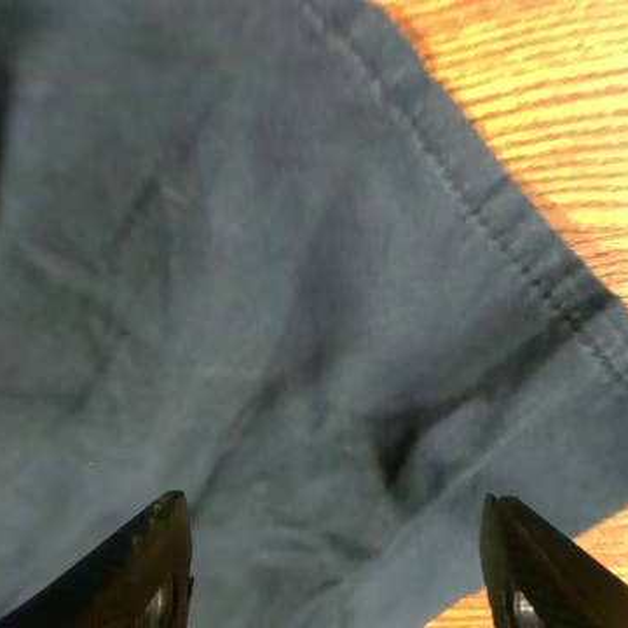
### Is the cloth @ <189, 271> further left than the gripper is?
yep

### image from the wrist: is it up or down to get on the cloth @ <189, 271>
up

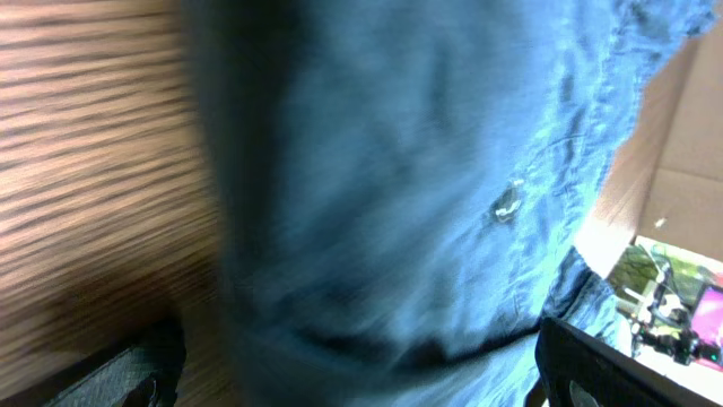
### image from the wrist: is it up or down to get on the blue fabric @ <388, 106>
up

